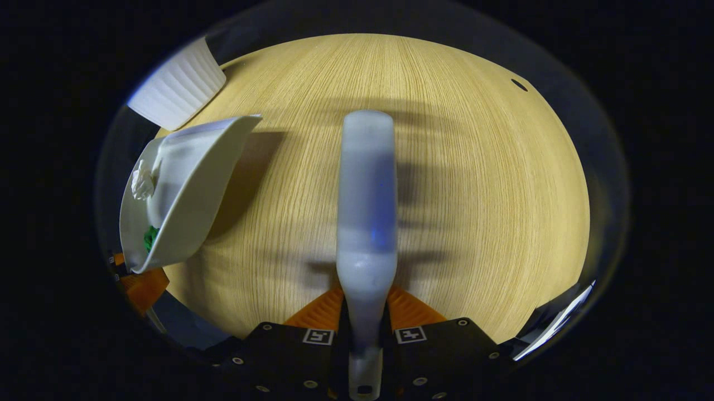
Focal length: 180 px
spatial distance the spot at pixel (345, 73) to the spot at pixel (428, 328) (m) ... 0.279
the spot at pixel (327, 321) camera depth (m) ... 0.081
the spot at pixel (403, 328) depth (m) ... 0.066
